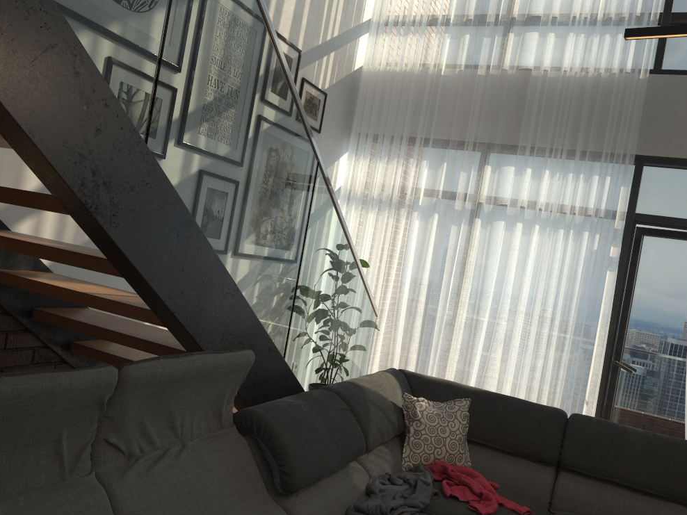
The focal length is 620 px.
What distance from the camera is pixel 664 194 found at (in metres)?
4.66

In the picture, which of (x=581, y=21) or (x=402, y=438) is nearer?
(x=402, y=438)

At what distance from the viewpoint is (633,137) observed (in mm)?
4505

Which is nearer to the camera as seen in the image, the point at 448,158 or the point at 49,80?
the point at 49,80

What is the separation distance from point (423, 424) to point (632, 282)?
266 centimetres

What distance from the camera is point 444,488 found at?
2711mm

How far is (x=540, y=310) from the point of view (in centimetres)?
472

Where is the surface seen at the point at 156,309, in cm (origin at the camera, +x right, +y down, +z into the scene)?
(-60, 17, 199)

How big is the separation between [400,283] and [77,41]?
4002 millimetres

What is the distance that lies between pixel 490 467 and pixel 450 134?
2.95 metres

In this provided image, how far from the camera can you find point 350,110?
5.52 metres

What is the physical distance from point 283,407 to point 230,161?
934mm

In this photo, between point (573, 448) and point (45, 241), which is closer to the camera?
point (45, 241)

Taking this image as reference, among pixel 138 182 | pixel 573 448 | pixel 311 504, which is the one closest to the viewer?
pixel 138 182

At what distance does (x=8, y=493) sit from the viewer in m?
1.38

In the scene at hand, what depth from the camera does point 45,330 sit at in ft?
9.72

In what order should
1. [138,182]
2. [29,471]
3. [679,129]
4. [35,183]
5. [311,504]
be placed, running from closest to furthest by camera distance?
1. [29,471]
2. [138,182]
3. [311,504]
4. [35,183]
5. [679,129]

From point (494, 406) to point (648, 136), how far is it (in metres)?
2.62

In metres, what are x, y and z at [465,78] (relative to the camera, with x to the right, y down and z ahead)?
(1.00, -1.46, 5.03)

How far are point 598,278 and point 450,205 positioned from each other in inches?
51.0

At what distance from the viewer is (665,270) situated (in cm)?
476

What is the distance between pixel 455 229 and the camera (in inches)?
196

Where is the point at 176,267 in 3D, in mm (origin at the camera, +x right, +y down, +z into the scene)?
(-526, 33, 1936)
